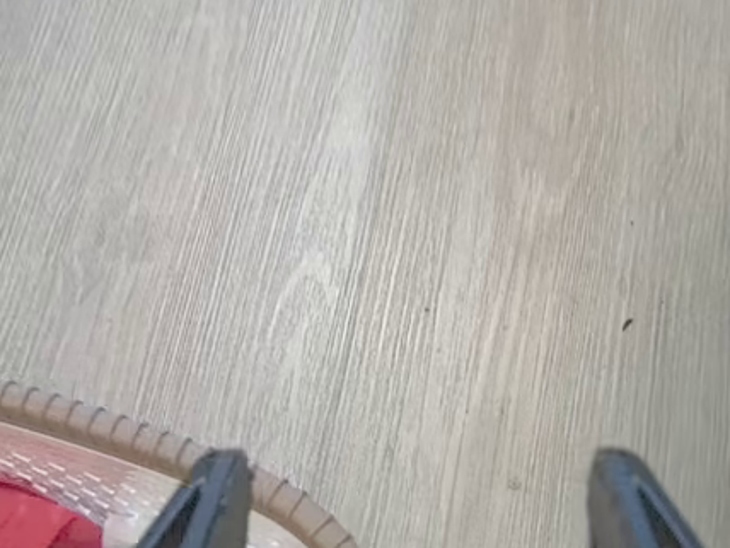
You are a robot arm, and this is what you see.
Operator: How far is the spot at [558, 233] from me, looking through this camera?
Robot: around 16.1 inches
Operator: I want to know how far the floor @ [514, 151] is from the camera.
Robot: around 16.8 inches
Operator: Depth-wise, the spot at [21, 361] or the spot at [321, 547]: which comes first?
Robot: the spot at [321, 547]
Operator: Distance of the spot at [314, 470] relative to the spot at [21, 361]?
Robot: around 5.8 inches
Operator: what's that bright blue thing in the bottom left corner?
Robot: it's red, not blue
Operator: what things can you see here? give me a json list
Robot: ["floor", "part of a container with a ribbed rim", "something inside the container", "two gripper fingers"]
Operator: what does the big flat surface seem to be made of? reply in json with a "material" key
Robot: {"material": "wood or wood-look planks"}
